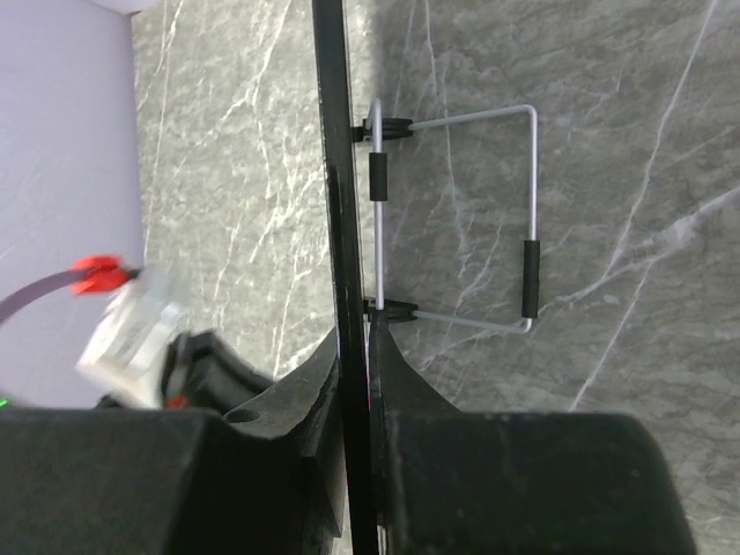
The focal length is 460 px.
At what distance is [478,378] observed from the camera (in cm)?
35.0

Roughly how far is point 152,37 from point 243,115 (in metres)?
0.26

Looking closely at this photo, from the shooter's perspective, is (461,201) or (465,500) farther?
(461,201)

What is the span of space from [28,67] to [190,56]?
25.0 cm

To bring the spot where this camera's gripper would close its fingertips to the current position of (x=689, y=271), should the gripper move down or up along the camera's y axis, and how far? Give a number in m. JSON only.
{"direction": "up", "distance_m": 0.021}

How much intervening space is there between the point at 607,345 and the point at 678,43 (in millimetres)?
176

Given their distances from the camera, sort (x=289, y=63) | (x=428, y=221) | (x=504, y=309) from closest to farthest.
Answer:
(x=504, y=309)
(x=428, y=221)
(x=289, y=63)

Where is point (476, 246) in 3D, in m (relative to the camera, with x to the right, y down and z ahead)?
(0.073, -0.021, 0.338)

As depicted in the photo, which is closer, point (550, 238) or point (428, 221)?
point (550, 238)

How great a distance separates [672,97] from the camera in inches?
9.78

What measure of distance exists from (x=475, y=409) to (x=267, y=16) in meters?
0.44

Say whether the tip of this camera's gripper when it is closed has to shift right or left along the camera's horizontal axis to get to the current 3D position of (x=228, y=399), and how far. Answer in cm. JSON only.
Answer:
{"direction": "left", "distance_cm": 7.8}

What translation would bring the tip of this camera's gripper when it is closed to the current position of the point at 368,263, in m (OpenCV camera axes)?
(-0.004, -0.029, 0.262)

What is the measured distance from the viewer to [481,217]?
333mm

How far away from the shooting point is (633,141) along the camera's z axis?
0.26 metres

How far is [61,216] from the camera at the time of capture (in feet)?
2.22

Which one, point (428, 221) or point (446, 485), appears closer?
point (446, 485)

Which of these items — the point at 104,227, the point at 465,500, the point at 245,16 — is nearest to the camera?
the point at 465,500

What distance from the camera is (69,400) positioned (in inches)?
28.43

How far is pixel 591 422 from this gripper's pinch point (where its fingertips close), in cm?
11.9

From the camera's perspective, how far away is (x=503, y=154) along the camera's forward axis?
0.32 meters

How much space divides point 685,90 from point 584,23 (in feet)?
0.24

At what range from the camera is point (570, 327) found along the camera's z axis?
29.9 centimetres

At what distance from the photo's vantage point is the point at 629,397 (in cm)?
28.0

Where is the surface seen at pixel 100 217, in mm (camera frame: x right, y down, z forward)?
(-443, -91, 715)

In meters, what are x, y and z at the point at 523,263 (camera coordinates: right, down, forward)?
(0.101, -0.008, 0.316)

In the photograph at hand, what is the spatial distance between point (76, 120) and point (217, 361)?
24.19 inches
